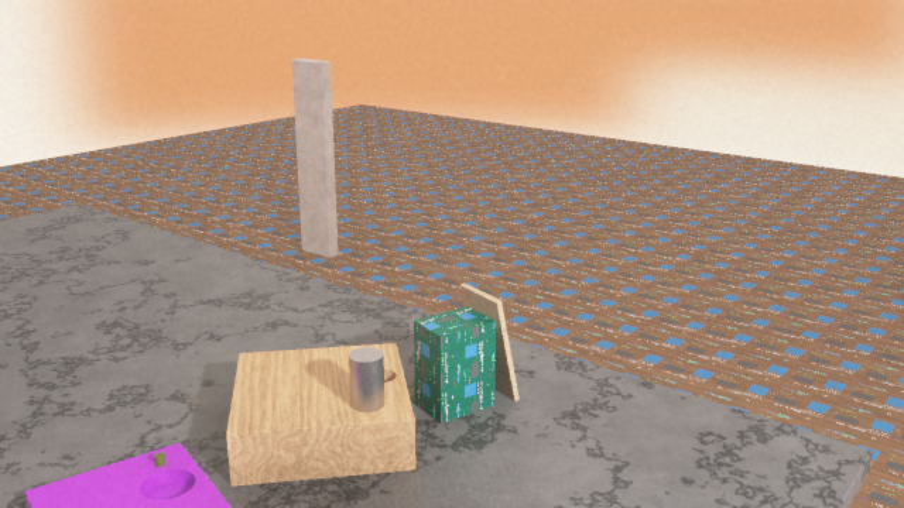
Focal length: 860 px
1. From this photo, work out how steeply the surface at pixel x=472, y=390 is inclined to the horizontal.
90°
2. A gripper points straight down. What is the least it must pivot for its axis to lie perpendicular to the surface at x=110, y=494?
0°
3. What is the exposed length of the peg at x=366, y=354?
0.06 metres
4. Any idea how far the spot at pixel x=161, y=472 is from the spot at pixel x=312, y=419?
0.16 metres
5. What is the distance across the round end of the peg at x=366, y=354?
0.04 metres
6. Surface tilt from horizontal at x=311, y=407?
0°
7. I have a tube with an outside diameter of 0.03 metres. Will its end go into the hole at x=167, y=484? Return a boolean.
true
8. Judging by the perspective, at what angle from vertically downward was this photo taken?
71°
